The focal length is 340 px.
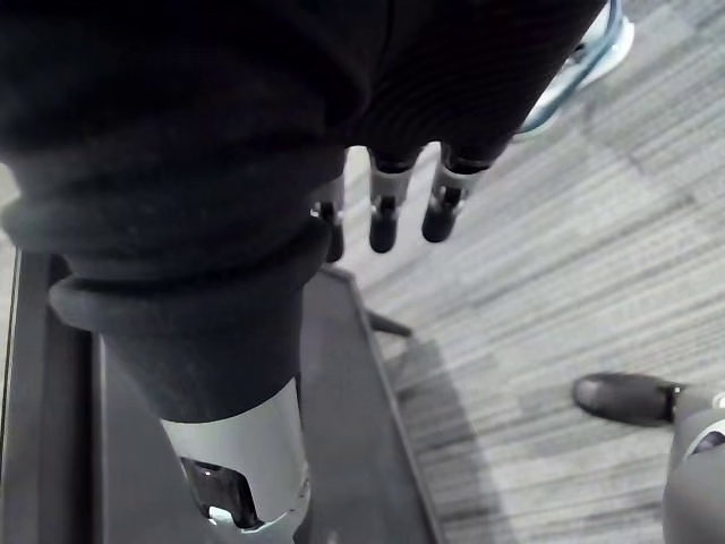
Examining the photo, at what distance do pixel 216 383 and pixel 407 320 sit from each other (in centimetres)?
70.5

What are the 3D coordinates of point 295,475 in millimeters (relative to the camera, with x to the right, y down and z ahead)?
(-16, 50, 91)

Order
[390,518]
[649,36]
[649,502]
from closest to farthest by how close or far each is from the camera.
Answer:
[390,518]
[649,502]
[649,36]

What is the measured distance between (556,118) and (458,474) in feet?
2.221

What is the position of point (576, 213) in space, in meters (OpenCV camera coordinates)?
(0.374, -0.122, 0.585)

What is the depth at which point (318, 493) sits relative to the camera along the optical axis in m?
0.322

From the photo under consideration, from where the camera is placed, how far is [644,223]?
1.727 ft

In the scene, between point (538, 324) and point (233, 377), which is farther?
point (538, 324)

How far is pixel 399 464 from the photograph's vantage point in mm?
440

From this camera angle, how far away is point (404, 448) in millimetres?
467

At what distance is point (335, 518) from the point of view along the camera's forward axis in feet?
1.057

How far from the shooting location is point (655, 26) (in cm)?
55.7

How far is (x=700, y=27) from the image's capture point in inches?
20.34

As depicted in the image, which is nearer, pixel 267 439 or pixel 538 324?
pixel 267 439

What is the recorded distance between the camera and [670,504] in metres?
0.218

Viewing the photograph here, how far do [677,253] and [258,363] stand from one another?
65.1 cm

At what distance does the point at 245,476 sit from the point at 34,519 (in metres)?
0.198

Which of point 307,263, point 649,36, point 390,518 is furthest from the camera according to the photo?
point 649,36

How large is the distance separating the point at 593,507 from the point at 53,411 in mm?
661

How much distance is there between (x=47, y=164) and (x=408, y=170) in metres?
0.101

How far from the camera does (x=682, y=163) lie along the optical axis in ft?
1.668

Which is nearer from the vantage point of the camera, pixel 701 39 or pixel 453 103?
pixel 453 103

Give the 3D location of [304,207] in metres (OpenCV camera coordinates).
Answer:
(-0.009, -0.014, 0.060)
